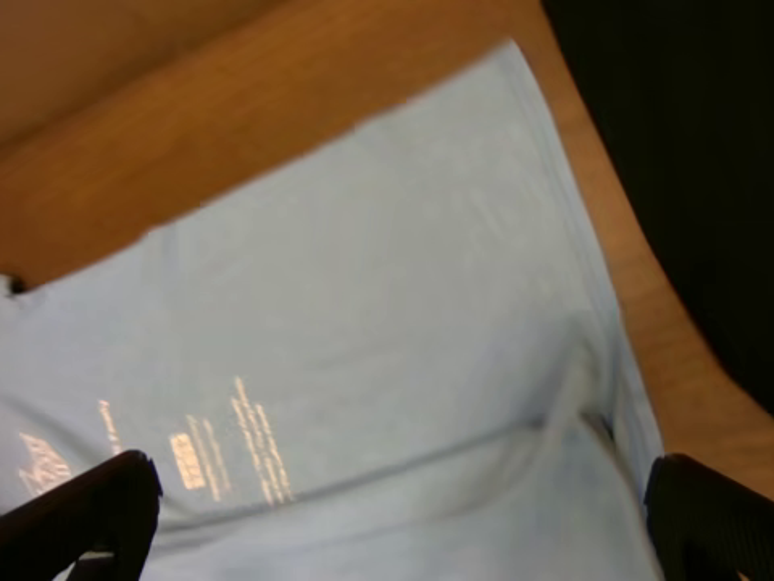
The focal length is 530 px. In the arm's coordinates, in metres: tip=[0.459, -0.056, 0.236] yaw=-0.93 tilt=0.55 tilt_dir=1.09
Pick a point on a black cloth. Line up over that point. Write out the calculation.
Black cloth: pixel (752, 96)
Going straight down, the gripper lands at: (503, 367)
Offset right in the image: about 0.141 m
Offset up in the image: about 0.158 m
Image right, in the arm's axes = (cos(yaw), sin(yaw)) = (cos(-0.93), sin(-0.93)) = (0.598, -0.802)
Image up, in the arm's axes = (-sin(yaw), cos(yaw)) = (0.802, 0.598)
Move = offset right * image right + offset up * image up = 0.141 * (0.598, -0.802) + 0.158 * (0.802, 0.598) = (0.211, -0.019) m
Goal = tip + move = (0.459, -0.056) + (0.211, -0.019) = (0.670, -0.075) m
Distance to move = sqrt(0.211^2 + (-0.019)^2) = 0.212 m
Lined up before moving (within 0.02 m)? 0.212 >= 0.02, so no
